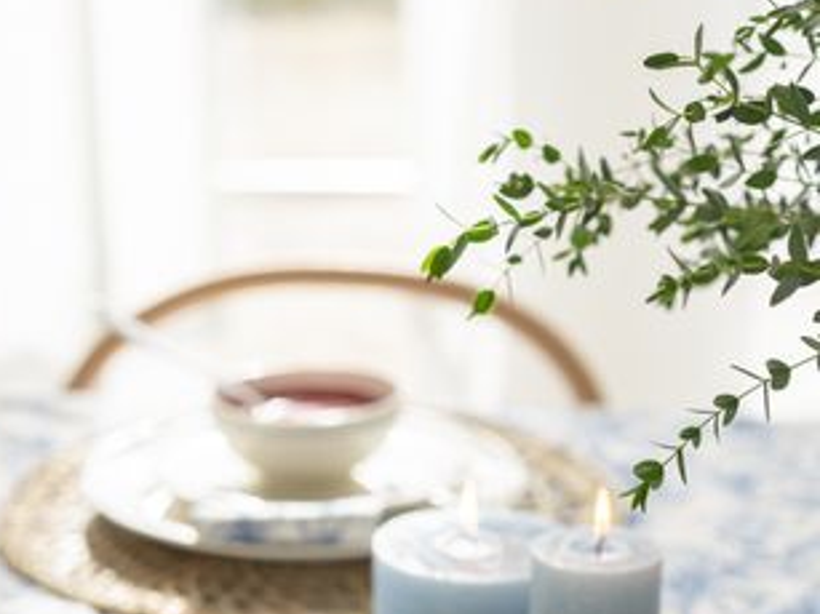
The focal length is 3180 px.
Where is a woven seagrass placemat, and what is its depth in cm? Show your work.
Position in the image: (223, 583)
Opposite edges: (14, 567), (591, 497)
Span in the image = sqrt((591 - 14)^2 + (567 - 497)^2) = 581 px
Physical span: about 34.0 cm
Distance = focal length * physical span / span in the image = 3180 * 34.0 / 581 = 186.1 cm
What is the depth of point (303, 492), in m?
1.917
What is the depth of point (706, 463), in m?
2.082
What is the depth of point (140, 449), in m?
2.008
